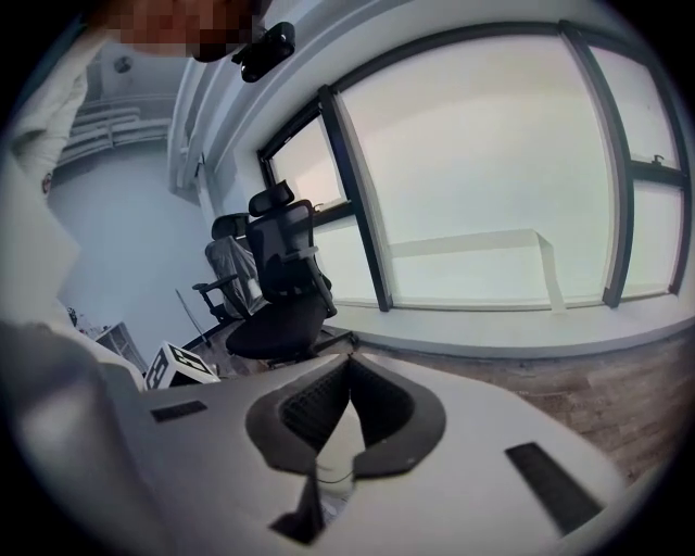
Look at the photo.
Camera-wise, pixel column 234, row 266 or pixel column 479, row 175, which is closer?
a) pixel column 479, row 175
b) pixel column 234, row 266
a)
Check whether the distance from the camera to pixel column 431, row 329 exceeds 0.41 m.
a) No
b) Yes
b)
Let me know the depth of pixel column 335, row 266.
a) 1.511 m
b) 0.954 m
c) 2.393 m
a)
Pick the farther one: pixel column 230, row 339 or pixel column 413, row 248.
a) pixel column 230, row 339
b) pixel column 413, row 248
b)
